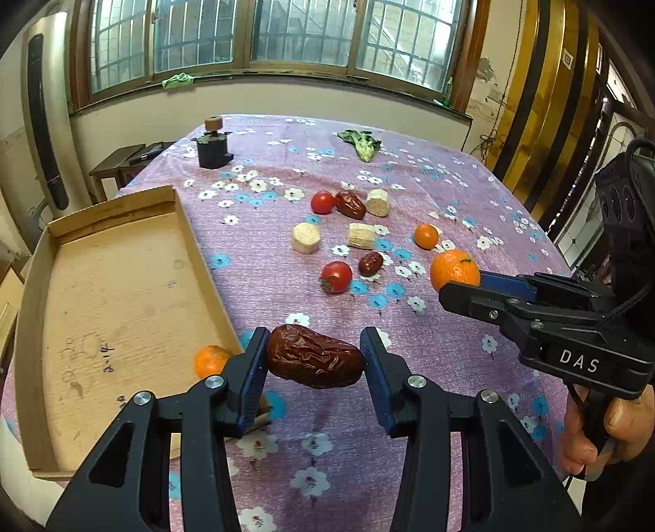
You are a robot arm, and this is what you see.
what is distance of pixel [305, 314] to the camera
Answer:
8.9 inches
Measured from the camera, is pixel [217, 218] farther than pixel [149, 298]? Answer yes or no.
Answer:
yes
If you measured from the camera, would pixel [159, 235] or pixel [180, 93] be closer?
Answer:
pixel [159, 235]
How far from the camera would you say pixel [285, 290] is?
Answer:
9.4 inches
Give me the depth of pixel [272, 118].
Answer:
26.0 inches
